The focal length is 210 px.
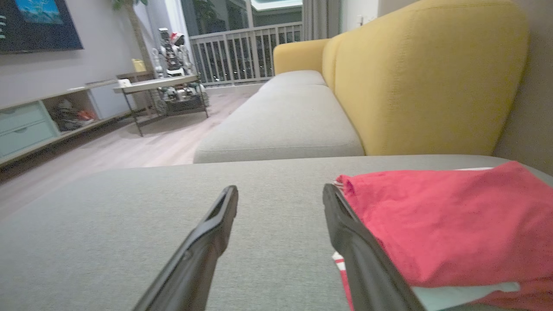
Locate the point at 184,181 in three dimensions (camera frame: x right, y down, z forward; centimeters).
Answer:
(-18.2, 5.3, 42.3)

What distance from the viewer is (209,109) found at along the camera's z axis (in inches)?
106.37

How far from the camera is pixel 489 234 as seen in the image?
168 mm

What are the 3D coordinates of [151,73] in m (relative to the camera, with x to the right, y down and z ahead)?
(-1.672, -1.096, 2.835)

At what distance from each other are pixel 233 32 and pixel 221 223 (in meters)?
3.922

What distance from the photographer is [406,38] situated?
47.0cm

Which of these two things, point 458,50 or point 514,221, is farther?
point 458,50

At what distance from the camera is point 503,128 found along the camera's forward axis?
0.512m

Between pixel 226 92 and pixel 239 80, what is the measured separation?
1.136ft

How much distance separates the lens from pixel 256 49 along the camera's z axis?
3.458 meters

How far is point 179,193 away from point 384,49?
0.575 meters

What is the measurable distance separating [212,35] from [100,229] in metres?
3.804

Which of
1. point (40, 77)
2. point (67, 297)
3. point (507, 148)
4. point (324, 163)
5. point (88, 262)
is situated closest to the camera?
point (67, 297)

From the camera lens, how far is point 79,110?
2.108m

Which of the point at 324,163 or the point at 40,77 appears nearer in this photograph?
the point at 324,163

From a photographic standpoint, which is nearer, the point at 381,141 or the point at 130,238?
the point at 130,238

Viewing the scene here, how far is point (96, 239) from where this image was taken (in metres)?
0.301

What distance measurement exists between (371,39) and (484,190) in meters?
0.590

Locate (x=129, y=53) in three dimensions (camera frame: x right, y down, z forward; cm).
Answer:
(-199.3, -137.5, 284.3)

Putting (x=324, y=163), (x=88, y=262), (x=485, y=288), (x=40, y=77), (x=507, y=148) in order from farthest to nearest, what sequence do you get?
1. (x=40, y=77)
2. (x=507, y=148)
3. (x=324, y=163)
4. (x=88, y=262)
5. (x=485, y=288)

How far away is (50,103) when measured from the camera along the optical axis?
191.9 centimetres

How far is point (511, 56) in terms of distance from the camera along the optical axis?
42.6 cm

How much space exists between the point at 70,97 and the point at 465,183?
3.000m
